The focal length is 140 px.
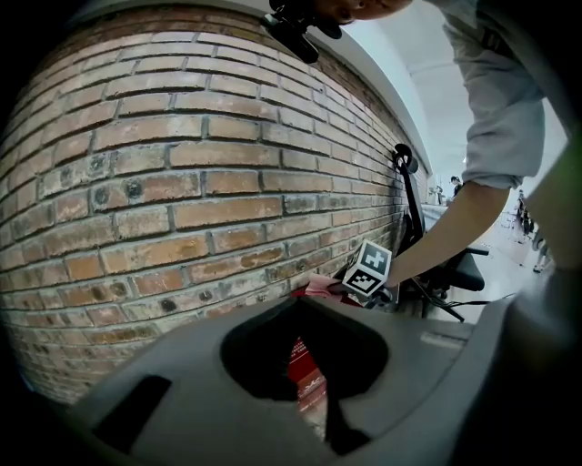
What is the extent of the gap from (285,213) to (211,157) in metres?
0.208

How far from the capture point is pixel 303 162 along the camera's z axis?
351mm

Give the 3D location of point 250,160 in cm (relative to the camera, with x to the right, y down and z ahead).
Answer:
(-9.2, -15.5, 27.3)

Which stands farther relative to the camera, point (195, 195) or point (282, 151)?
point (282, 151)

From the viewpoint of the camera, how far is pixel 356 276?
0.239 m

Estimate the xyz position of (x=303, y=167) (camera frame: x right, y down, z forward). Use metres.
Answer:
(0.029, -0.175, 0.354)

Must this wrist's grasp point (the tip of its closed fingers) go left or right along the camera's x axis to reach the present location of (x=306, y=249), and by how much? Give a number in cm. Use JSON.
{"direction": "right", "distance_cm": 3.2}

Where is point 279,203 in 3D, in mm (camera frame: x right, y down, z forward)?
(-32, -70, 333)

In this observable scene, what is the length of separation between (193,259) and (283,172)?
11.15 inches

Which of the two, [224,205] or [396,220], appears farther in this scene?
[396,220]

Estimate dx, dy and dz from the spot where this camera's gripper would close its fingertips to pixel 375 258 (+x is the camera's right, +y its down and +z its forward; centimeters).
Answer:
(14.7, -0.2, 12.4)

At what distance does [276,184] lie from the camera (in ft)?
1.046

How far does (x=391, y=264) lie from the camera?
24.6 cm

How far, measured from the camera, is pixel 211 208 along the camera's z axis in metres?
0.247

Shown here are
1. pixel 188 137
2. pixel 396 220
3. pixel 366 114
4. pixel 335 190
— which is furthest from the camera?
pixel 396 220

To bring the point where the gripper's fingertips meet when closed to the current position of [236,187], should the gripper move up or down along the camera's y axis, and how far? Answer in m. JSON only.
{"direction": "up", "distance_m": 0.145}

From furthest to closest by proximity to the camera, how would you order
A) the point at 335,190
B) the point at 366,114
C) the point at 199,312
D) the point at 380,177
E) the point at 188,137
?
the point at 380,177 → the point at 366,114 → the point at 335,190 → the point at 199,312 → the point at 188,137

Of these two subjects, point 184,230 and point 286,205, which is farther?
point 286,205

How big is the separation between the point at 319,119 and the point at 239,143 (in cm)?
27.6

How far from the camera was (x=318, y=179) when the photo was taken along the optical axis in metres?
0.391

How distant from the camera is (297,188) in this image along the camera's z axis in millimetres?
355

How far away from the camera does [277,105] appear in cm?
27.6

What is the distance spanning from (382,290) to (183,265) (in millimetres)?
432

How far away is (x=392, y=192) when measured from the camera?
77.2 centimetres

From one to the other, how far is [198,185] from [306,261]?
34.7 centimetres

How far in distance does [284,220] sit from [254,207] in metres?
0.086

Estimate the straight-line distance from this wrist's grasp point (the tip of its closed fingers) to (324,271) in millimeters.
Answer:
392
